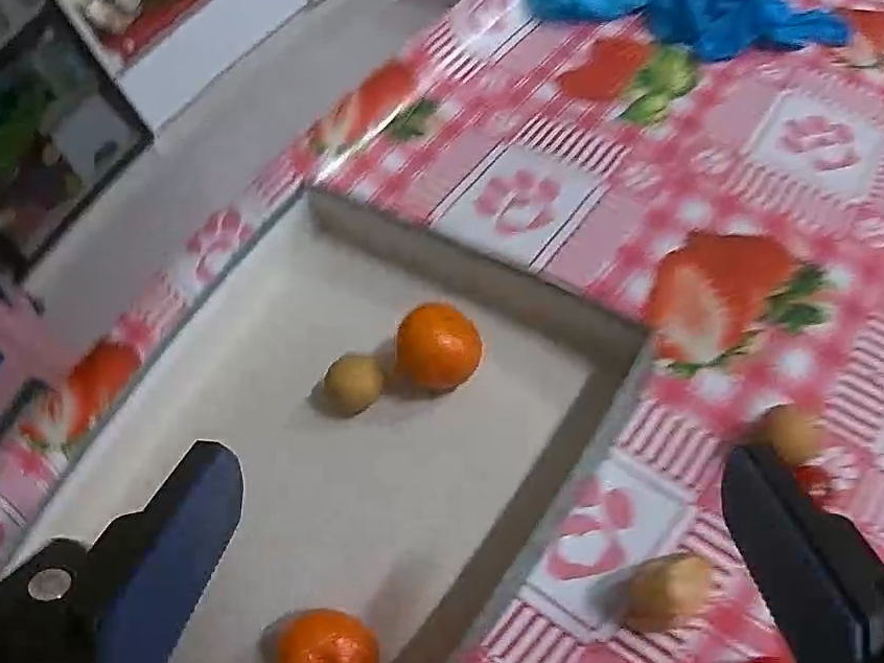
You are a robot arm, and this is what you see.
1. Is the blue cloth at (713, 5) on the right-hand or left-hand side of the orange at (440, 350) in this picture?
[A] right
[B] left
[A]
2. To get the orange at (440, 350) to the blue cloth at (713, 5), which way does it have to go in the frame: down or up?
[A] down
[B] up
[B]
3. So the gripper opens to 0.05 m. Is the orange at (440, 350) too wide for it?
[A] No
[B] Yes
[A]
